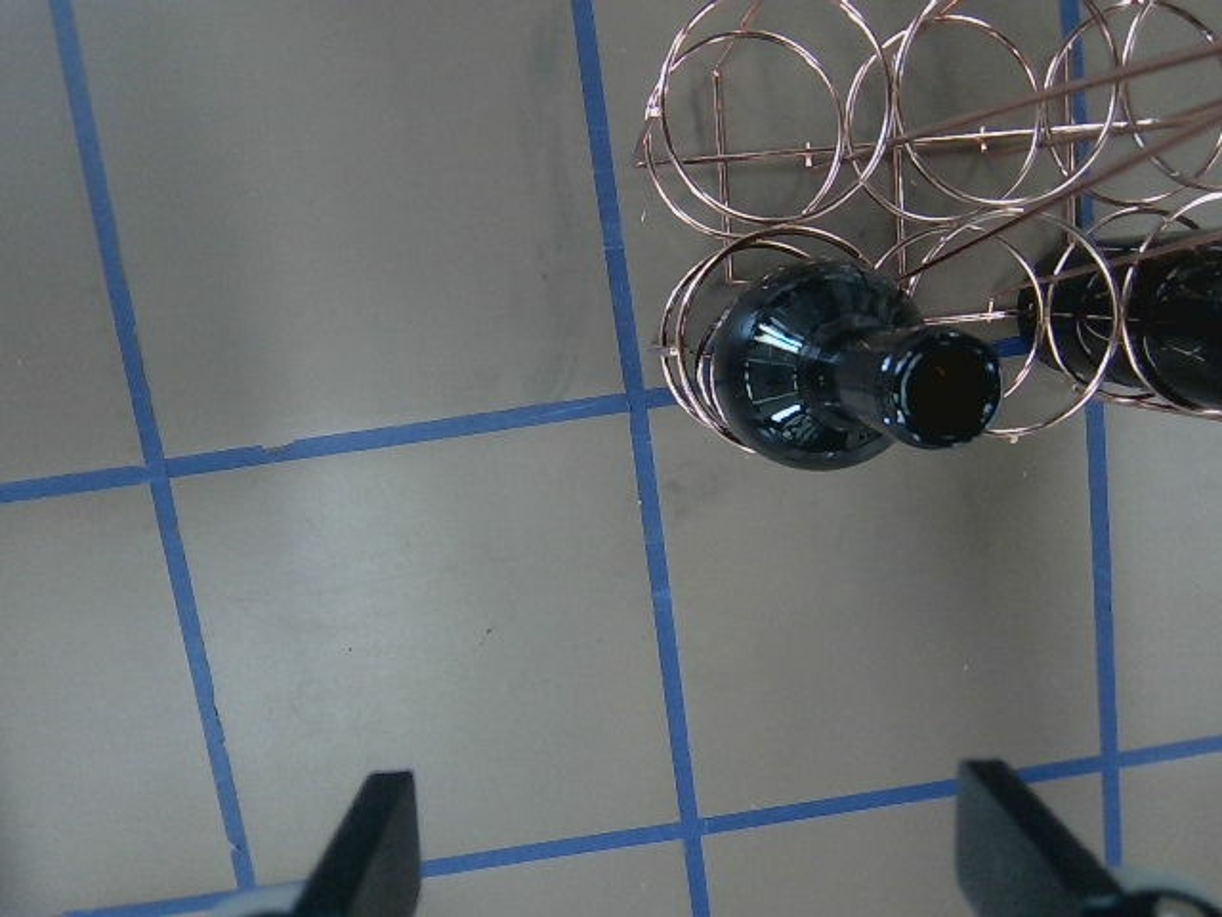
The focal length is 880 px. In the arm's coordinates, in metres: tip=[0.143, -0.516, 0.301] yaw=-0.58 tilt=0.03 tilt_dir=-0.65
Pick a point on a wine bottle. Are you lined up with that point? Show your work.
Wine bottle: pixel (833, 373)
Spot straight below the gripper: (621, 516)
Gap right in the image: about 0.052 m
Gap up in the image: about 0.074 m
Image right, in the arm's axes = (cos(yaw), sin(yaw)) = (cos(-0.58), sin(-0.58)) = (0.836, -0.548)
Image up, in the arm's axes = (-sin(yaw), cos(yaw)) = (0.548, 0.836)
Move = gap right * image right + gap up * image up = 0.052 * (0.836, -0.548) + 0.074 * (0.548, 0.836) = (0.084, 0.033) m
Target = tip + move = (0.143, -0.516) + (0.084, 0.033) = (0.227, -0.483) m
Length of the move = sqrt(0.084^2 + 0.033^2) = 0.090 m
Lined up (within 0.02 m)? 0.090 >= 0.02, so no
